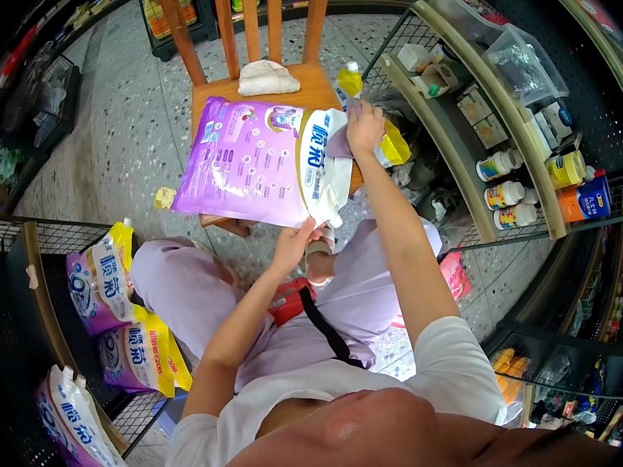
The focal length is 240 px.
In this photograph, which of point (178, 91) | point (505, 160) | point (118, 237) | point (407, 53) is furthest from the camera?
point (178, 91)

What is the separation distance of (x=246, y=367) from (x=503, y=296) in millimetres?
1339

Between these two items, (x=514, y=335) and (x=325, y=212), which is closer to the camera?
(x=325, y=212)

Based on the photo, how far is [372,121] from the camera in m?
0.446

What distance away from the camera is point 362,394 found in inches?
3.06

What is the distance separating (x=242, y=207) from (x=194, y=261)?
143 mm

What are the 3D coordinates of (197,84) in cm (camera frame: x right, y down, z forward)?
(-28.6, -37.5, 46.3)

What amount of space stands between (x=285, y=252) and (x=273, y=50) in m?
0.471

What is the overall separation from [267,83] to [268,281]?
1.408 feet

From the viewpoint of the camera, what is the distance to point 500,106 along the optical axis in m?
0.304

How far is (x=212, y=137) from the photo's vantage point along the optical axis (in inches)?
16.45

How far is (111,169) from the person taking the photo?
2.648 ft

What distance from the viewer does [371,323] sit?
500 millimetres

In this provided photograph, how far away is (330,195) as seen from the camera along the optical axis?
0.470m

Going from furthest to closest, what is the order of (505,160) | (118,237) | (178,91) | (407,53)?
(178,91) → (118,237) → (407,53) → (505,160)

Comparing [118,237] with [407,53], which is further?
[118,237]

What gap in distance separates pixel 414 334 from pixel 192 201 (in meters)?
0.436

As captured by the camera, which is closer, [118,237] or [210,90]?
[210,90]

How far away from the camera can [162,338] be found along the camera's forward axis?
0.586 meters

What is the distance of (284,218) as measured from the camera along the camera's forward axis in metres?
0.458

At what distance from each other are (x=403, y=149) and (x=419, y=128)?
0.248 metres

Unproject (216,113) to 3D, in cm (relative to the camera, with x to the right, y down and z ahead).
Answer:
(-20.0, -25.2, 42.7)

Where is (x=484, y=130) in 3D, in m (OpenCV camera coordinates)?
(0.489, -0.297, 0.500)
